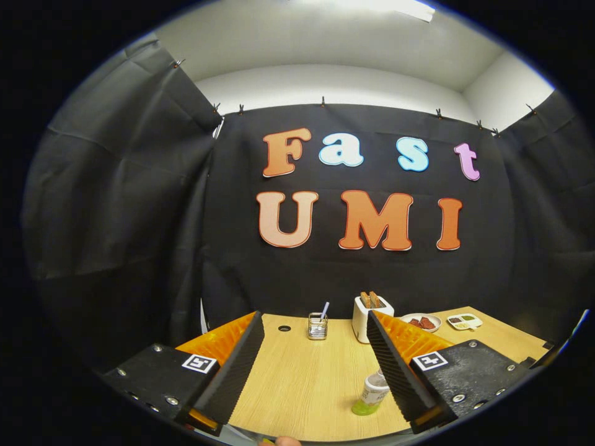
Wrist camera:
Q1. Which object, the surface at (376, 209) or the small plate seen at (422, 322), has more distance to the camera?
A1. The surface at (376, 209) is the farther one.

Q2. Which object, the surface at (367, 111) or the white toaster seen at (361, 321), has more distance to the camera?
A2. The surface at (367, 111) is the farther one.

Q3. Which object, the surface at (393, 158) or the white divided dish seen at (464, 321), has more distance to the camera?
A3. The surface at (393, 158) is the farther one.

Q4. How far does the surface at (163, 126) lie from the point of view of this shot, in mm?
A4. About 650 mm.

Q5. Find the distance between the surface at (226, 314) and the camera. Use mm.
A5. Somewhere near 974 mm.

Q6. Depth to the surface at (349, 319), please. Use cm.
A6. 81.9 cm or so.

